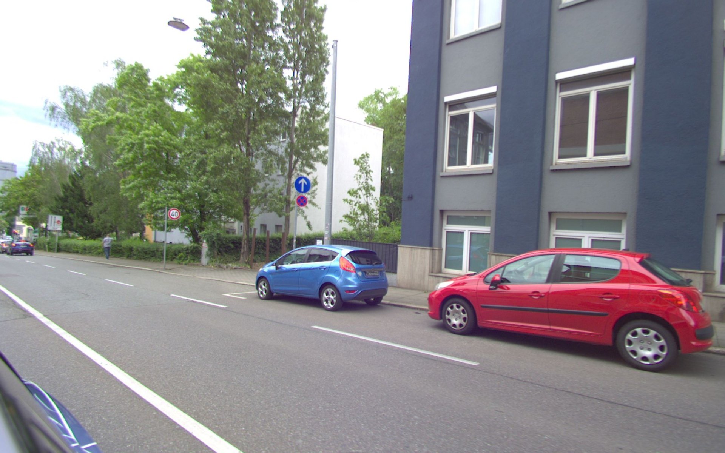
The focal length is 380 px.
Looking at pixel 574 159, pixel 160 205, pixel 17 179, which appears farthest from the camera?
pixel 17 179

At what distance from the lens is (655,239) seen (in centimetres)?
767

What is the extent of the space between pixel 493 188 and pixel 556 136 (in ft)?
6.17

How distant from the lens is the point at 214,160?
1858cm

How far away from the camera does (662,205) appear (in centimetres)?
757

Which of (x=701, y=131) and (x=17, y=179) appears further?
(x=17, y=179)

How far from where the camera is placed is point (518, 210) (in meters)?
9.38

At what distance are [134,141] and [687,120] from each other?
2601 centimetres

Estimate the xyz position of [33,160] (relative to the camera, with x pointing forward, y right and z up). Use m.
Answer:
(50.64, -43.55, 8.48)

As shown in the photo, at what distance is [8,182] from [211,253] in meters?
68.6

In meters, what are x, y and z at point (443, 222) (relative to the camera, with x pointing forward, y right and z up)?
(11.14, 2.55, 0.07)

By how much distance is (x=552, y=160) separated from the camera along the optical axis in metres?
9.09

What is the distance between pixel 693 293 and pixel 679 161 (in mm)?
4176

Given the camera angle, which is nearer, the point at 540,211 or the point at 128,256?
the point at 540,211

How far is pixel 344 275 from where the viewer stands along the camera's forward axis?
26.8 feet

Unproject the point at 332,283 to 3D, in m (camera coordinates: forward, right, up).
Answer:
(8.24, -0.54, -1.24)

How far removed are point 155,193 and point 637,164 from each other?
24544 millimetres

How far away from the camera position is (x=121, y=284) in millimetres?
13388

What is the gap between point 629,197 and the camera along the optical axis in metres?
8.07

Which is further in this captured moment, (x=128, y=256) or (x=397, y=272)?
(x=128, y=256)

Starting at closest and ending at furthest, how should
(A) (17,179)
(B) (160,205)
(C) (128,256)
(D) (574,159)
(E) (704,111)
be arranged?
(E) (704,111) < (D) (574,159) < (B) (160,205) < (C) (128,256) < (A) (17,179)

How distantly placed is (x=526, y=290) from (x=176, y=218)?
18.8 meters

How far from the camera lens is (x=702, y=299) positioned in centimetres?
446
